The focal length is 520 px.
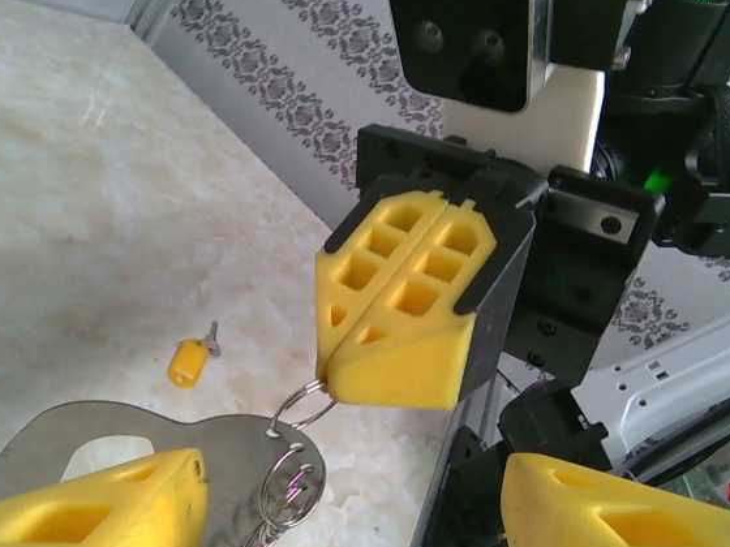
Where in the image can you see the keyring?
(93, 444)

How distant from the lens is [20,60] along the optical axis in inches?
20.09

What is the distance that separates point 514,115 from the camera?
150mm

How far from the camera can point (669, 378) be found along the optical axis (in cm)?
40.5

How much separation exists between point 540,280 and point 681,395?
12.03 inches

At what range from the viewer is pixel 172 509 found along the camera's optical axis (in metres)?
0.078

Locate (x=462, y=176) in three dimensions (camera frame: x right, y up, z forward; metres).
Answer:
(0.032, 0.032, 0.169)

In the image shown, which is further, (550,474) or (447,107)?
(447,107)

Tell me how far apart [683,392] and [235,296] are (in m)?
0.384

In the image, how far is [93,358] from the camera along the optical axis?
330 mm

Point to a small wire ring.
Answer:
[308, 405]

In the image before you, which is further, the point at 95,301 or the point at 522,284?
the point at 95,301

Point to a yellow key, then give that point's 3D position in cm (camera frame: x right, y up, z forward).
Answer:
[188,361], at (-13.2, -6.6, 37.8)

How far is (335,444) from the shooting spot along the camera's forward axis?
1.401 ft

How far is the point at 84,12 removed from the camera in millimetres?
714

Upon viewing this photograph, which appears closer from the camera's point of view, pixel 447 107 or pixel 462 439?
pixel 447 107

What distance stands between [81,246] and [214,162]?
276mm

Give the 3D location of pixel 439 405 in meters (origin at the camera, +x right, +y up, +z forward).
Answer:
(0.020, -0.036, 0.139)

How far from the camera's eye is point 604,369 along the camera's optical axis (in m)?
0.437

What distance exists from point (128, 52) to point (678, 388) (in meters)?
0.748
